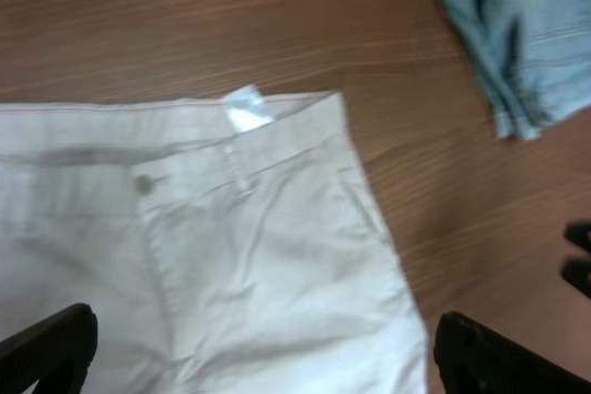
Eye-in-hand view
Which side of the image centre has room free of the shorts at column 131, row 211, right or left? Right.
Suppose the image is mirrored across its horizontal midline. Is the shorts at column 131, row 211 then left or right of centre? Left.
